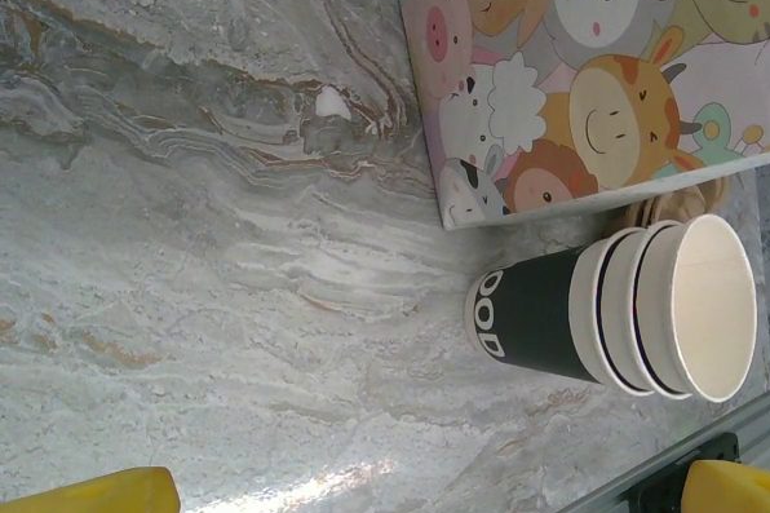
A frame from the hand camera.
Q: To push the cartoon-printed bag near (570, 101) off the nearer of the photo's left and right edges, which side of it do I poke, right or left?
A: Left.
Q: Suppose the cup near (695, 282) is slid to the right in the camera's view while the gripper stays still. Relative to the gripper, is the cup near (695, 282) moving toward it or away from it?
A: Away from it.
